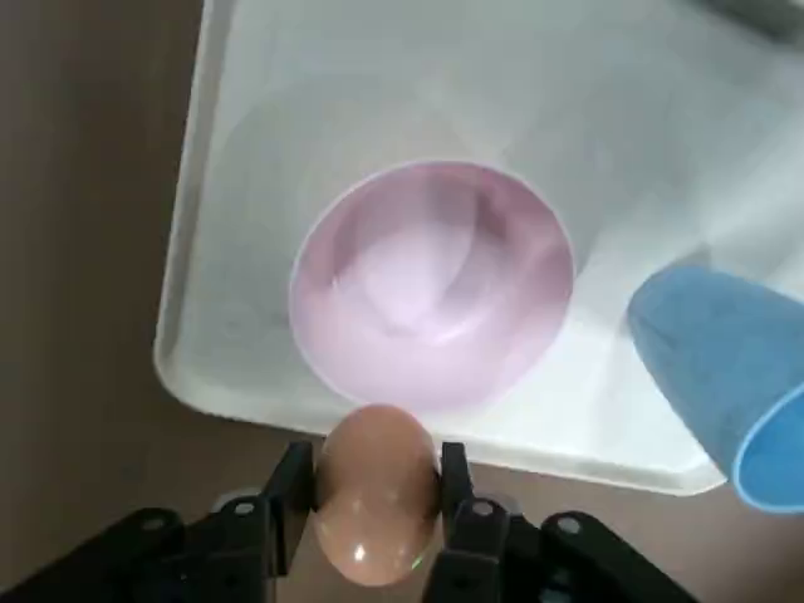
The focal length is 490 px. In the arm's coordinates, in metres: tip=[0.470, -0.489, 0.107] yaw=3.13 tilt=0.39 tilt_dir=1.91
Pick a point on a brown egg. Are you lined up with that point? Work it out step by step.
Brown egg: pixel (373, 486)
Spot straight below the gripper: (378, 466)
Offset right in the image ≈ -0.002 m
Offset up in the image ≈ 0.009 m (measured parallel to the ground, though from here the point appears below the landing spot)
Image right, in the arm's axes = (cos(yaw), sin(yaw)) = (cos(3.13), sin(3.13)) = (-1.000, 0.012)
Image up, in the arm's axes = (-sin(yaw), cos(yaw)) = (-0.012, -1.000)
Move = offset right · image right + offset up · image up = -0.002 · (-1.000, 0.012) + 0.009 · (-0.012, -1.000) = (0.002, -0.009) m
Goal = tip + move = (0.470, -0.489) + (0.002, -0.009) = (0.472, -0.498) m
Distance to move = √(0.002² + (-0.009)²) = 0.009 m
Lined up (within 0.02 m)? 0.009 < 0.02, so yes
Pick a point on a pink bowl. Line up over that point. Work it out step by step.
Pink bowl: pixel (432, 283)
Spot straight below the gripper: (378, 466)
Offset right in the image ≈ 0.036 m
Offset up in the image ≈ 0.013 m
Image right, in the arm's axes = (cos(yaw), sin(yaw)) = (cos(3.13), sin(3.13)) = (-1.000, 0.012)
Image up, in the arm's axes = (-sin(yaw), cos(yaw)) = (-0.012, -1.000)
Move = offset right · image right + offset up · image up = 0.036 · (-1.000, 0.012) + 0.013 · (-0.012, -1.000) = (-0.036, -0.013) m
Goal = tip + move = (0.470, -0.489) + (-0.036, -0.013) = (0.434, -0.502) m
Distance to move = √((-0.036)² + (-0.013)²) = 0.038 m
Already lined up (within 0.02 m)? 0.038 ≥ 0.02, so no
